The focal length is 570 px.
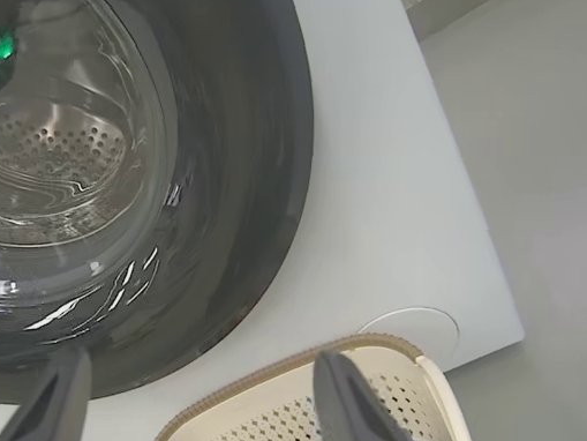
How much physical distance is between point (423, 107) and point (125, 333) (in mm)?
287

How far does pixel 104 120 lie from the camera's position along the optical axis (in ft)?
1.457

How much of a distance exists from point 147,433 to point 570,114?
69.6cm

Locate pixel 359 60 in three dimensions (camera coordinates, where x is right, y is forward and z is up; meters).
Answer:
(0.041, 0.419, 0.105)

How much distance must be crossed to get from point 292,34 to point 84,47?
156 mm

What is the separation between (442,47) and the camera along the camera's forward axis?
1193 mm

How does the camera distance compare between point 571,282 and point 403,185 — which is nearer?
point 403,185

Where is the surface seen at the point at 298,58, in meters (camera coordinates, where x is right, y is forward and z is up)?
(0.000, 0.357, 0.093)

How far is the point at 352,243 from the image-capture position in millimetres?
495

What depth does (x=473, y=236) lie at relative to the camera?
0.514m

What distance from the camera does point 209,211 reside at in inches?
16.52

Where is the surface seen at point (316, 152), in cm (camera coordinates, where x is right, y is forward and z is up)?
(1.4, 44.7, 4.8)

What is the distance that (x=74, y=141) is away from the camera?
0.453 meters

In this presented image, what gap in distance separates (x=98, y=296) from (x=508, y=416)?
40.4 cm

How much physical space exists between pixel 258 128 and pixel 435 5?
3.122 ft

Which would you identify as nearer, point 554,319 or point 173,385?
point 173,385

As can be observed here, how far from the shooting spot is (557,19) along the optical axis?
1.064m

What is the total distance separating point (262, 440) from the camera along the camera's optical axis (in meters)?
0.578

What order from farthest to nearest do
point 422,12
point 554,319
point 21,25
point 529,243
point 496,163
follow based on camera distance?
point 422,12
point 496,163
point 529,243
point 554,319
point 21,25

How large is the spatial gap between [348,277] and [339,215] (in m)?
0.065

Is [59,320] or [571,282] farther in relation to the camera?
[571,282]

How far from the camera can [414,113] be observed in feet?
1.468

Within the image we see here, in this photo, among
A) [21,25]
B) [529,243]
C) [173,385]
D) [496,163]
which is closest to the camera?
[21,25]
